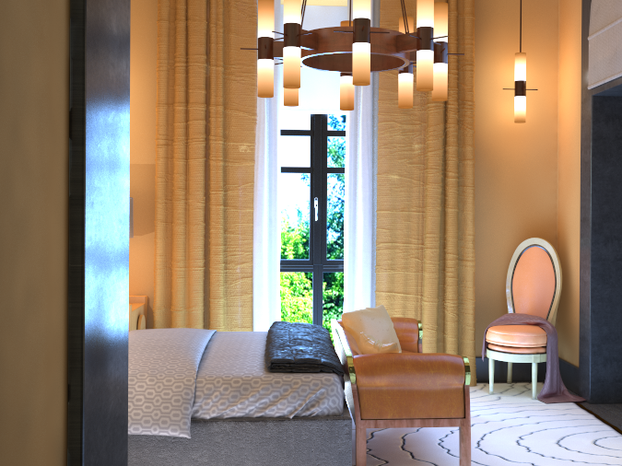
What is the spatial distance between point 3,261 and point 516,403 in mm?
4614

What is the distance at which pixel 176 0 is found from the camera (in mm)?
6116

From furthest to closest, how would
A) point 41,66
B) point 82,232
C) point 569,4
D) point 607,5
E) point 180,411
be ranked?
point 569,4 > point 607,5 > point 180,411 > point 82,232 > point 41,66

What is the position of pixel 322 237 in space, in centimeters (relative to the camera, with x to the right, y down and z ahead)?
(9, 3, 662)

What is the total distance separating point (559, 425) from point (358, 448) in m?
1.60

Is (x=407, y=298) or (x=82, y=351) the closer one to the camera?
(x=82, y=351)

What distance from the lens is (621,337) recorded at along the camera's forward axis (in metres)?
5.63

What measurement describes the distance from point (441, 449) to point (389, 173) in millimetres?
2373

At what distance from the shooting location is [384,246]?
6.24 meters

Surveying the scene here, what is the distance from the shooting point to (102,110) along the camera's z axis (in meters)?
2.28

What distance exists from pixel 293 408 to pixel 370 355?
471mm

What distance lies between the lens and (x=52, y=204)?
1951 mm

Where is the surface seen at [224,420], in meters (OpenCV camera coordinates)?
(-0.41, 0.88, 3.90)

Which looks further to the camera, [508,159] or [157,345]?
[508,159]

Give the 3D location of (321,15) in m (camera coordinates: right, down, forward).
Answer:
(0.08, -1.75, 6.55)

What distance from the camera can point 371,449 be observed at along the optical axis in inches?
179

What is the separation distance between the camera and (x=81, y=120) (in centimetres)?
208

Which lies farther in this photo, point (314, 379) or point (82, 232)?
point (314, 379)

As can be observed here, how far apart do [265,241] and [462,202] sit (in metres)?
1.54

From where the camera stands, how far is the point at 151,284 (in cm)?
634

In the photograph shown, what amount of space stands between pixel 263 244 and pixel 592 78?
266 cm

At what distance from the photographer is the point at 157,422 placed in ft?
12.5

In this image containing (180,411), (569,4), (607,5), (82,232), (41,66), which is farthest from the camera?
(569,4)
